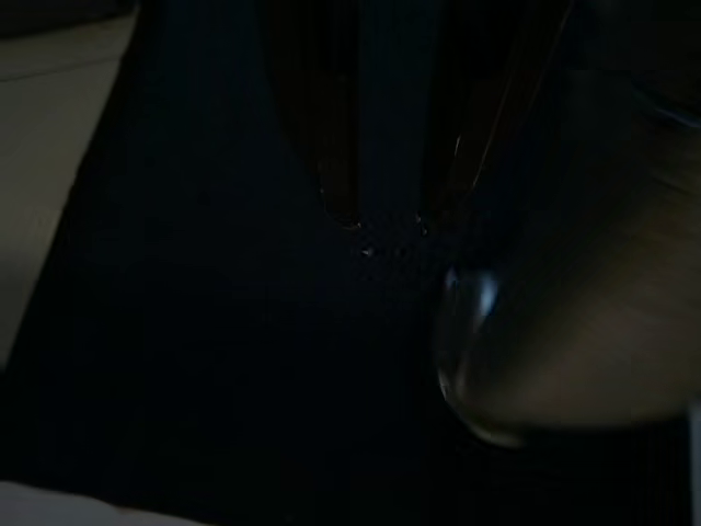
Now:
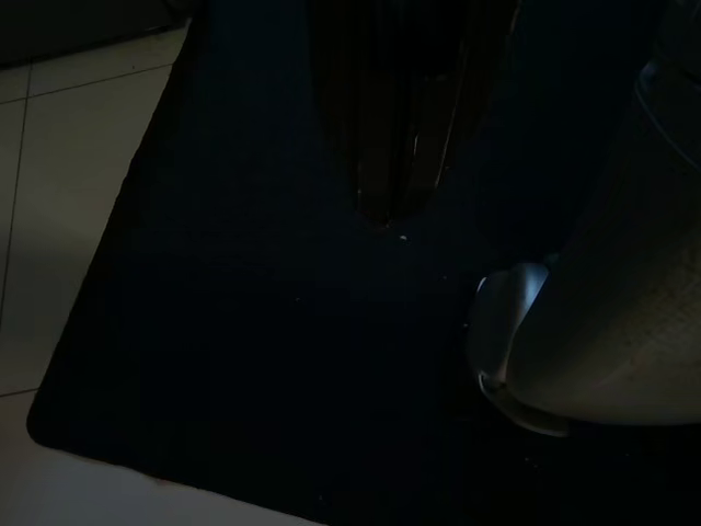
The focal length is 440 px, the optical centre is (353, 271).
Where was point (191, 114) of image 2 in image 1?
[142, 116]
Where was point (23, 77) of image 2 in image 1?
out of view
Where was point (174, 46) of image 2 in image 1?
[121, 37]
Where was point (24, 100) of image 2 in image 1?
out of view
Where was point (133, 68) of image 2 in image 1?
[75, 60]
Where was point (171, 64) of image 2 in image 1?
[119, 57]
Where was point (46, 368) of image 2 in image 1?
out of view
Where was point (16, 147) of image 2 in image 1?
out of view
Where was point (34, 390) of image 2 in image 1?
out of view
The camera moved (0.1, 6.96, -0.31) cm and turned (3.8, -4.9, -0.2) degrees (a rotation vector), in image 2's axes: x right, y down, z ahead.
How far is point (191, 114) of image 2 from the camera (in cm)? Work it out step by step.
In image 1: (142, 116)
Lens distortion: small
Without the rotation = (142, 116) rotated by (-3.8, 4.9, 0.2) degrees = (191, 152)
Shift in y = 152 − 114 = 38 px
Pixels from centre = 152 − 271 = -119 px
Depth = (focal length × move down − pixels from centre × move ahead) ÷ shift = (440 × 6.96 − (-119) × (-0.31)) ÷ 38 = (3062.4 − 36.89) ÷ 38 = 3025.51 ÷ 38 = 79.6 cm
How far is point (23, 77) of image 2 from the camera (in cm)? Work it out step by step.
In image 1: out of view, so can't triangulate
Estimated depth ≈ 90.9 cm
